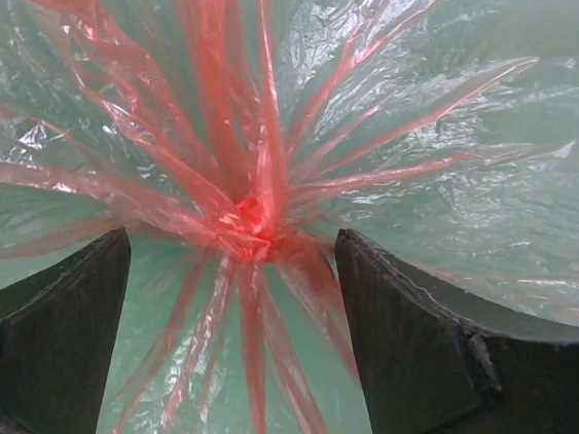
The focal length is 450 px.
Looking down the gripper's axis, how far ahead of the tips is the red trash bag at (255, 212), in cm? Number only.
0.9

